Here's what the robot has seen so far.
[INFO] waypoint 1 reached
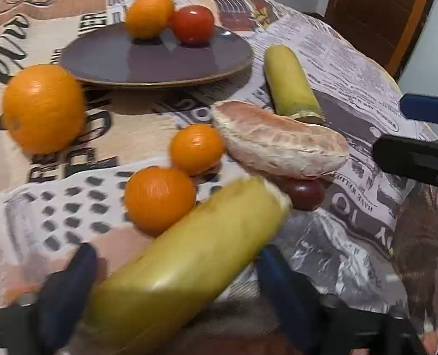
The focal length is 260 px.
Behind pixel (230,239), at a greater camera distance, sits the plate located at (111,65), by 11.5 cm.
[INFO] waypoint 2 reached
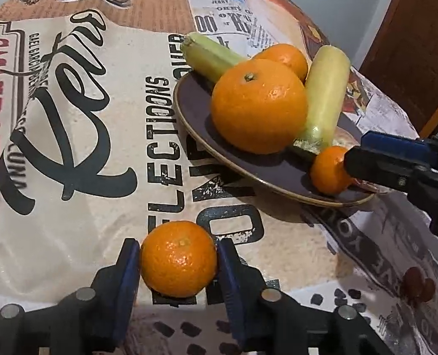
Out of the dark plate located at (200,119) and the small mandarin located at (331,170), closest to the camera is the small mandarin.
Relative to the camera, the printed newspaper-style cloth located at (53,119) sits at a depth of 15.6 cm.
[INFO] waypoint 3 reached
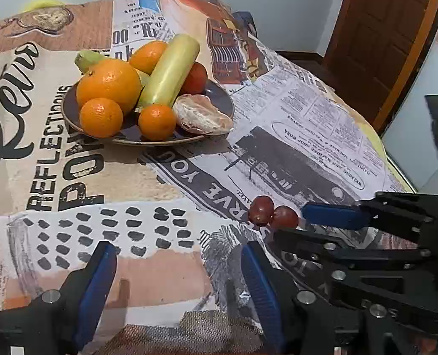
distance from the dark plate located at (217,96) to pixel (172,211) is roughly 17.2 cm
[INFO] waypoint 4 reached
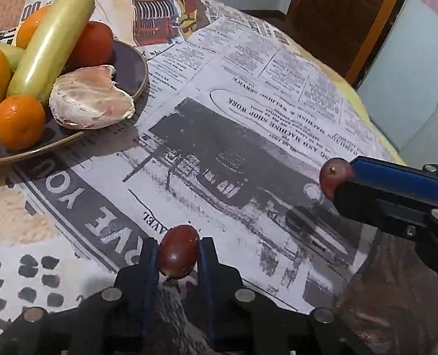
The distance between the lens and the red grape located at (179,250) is 11.2 cm.
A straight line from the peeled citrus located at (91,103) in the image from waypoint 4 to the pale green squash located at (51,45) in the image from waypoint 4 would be 7.2 cm long.
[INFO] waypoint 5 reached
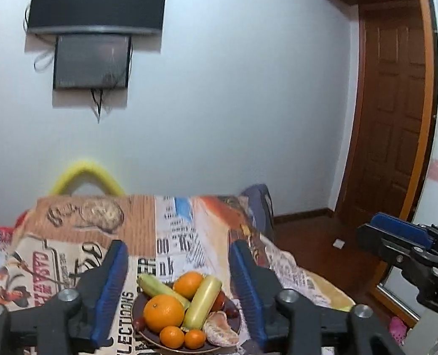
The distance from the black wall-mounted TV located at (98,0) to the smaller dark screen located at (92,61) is 35.1 cm.
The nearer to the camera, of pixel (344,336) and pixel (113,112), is pixel (344,336).
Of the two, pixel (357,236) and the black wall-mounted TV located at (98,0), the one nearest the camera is pixel (357,236).
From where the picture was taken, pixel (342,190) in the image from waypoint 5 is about 220.5 cm away.
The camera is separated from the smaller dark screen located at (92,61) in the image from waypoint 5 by 108.3 cm.
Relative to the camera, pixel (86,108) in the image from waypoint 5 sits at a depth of 121.2 cm.
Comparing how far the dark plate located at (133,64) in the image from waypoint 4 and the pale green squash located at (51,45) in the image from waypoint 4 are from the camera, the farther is the dark plate.
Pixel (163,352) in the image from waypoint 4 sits 9.3 cm from the camera.
